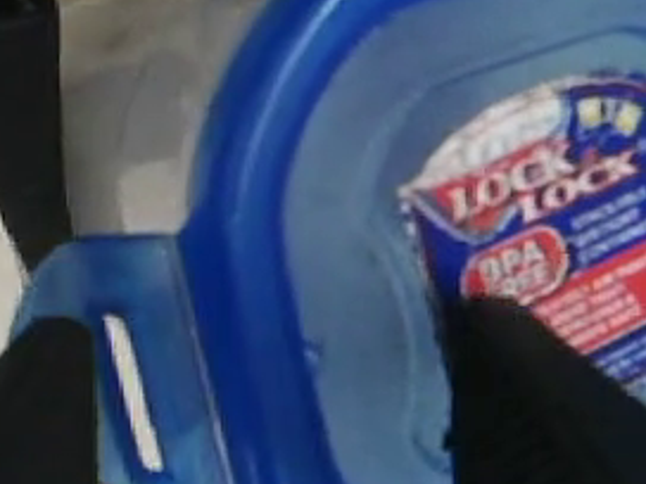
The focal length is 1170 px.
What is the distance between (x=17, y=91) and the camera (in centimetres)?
15.7

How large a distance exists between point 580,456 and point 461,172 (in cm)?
4.1

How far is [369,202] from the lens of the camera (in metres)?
0.12

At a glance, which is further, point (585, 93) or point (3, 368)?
point (585, 93)

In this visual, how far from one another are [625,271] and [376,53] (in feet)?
0.13

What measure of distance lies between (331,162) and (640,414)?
3.6cm

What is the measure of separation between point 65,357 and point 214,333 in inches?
0.65

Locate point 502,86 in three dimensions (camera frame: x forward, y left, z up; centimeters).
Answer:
(12.2, -1.8, 1.6)

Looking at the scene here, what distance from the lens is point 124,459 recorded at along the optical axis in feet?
0.40

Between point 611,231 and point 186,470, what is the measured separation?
0.05 meters

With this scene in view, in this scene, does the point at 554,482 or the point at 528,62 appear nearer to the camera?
the point at 554,482

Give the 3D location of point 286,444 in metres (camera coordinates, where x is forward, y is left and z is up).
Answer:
(0.117, 0.004, -0.020)

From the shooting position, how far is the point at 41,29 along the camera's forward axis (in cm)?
15.4

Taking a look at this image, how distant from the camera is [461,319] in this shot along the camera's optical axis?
117 mm

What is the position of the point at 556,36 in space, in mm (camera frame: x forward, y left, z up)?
(124, -25, 22)

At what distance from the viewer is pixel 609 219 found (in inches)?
5.19

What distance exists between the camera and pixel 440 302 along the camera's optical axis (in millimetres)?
125

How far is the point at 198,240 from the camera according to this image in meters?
0.11

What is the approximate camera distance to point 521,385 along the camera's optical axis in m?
0.10

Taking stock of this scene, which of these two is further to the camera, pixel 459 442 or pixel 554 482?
pixel 459 442
